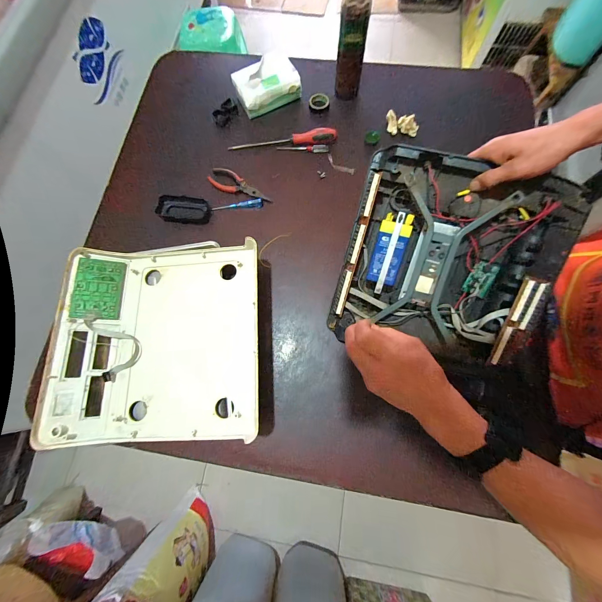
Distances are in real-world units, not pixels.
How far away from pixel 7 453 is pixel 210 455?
1.626m

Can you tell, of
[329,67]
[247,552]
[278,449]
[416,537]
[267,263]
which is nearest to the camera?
[278,449]

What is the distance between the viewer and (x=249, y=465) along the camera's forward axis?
478 mm

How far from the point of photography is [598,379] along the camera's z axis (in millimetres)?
370

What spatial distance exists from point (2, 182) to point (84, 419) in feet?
3.953

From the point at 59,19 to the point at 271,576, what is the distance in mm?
2079

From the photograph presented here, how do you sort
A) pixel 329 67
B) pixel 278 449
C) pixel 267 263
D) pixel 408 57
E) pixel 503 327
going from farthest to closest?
1. pixel 408 57
2. pixel 329 67
3. pixel 267 263
4. pixel 278 449
5. pixel 503 327

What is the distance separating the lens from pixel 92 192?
4.179ft

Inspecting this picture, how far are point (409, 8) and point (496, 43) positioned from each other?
72.7cm

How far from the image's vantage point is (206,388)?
47.2 centimetres

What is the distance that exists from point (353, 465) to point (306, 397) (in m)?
0.138

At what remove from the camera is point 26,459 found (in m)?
1.361

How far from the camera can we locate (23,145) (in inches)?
41.80

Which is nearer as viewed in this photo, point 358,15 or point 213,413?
point 213,413

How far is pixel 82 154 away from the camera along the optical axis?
3.900 ft

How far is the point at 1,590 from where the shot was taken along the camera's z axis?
0.729 m

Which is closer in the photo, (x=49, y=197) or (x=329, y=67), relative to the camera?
(x=329, y=67)

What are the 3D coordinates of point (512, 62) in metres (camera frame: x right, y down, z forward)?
(1.068, -1.202, 1.371)

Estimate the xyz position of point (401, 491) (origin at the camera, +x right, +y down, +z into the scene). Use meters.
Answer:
(0.168, 0.320, 0.455)

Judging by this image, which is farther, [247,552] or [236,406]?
[247,552]

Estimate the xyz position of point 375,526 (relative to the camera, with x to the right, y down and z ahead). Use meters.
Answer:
(0.317, 0.962, 1.159)

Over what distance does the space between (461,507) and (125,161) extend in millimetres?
1007

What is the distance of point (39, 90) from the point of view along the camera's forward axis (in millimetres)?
1052
